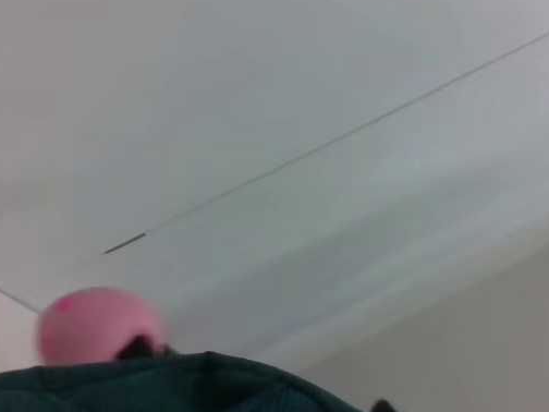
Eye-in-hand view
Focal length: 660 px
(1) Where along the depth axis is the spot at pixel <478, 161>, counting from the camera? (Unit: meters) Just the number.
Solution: 0.86
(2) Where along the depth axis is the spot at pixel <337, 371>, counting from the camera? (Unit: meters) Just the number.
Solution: 1.48
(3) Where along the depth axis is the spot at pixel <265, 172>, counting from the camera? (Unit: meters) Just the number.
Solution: 0.65
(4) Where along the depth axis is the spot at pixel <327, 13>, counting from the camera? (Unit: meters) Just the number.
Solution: 0.49
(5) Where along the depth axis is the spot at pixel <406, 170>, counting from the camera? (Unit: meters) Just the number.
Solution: 0.79
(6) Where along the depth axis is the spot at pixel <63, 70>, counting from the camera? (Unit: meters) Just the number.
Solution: 0.43
